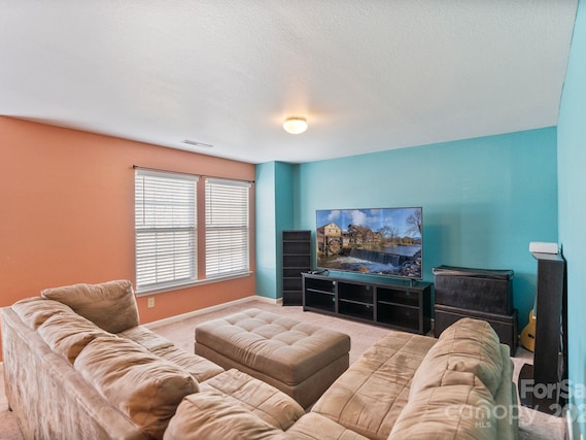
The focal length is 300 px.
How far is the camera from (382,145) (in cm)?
404

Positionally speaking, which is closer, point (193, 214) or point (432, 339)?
point (432, 339)

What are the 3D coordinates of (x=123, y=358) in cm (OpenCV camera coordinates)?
(-67, 55, 121)

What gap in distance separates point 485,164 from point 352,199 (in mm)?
1776

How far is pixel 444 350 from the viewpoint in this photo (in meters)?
1.40

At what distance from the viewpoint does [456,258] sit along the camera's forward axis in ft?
12.3

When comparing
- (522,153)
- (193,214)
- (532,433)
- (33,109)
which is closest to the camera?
(532,433)

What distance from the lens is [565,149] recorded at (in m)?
2.10

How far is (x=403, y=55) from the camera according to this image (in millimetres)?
1817

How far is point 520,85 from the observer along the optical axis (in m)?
2.21

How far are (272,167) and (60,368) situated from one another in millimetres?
4037

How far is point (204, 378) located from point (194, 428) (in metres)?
1.01

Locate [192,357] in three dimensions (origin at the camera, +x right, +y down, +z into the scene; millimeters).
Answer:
(-680, 925, 2056)

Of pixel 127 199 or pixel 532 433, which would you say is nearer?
pixel 532 433

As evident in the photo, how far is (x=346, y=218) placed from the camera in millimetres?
4246

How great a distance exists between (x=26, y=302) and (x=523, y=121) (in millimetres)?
4506

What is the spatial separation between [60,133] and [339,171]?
3.54 meters

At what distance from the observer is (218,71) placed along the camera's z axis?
6.67ft

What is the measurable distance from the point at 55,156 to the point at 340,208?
11.7 ft

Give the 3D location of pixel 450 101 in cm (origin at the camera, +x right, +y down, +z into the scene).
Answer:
(133, -100, 253)

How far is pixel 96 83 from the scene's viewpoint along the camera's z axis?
2185 millimetres

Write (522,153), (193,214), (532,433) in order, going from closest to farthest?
(532,433) → (522,153) → (193,214)
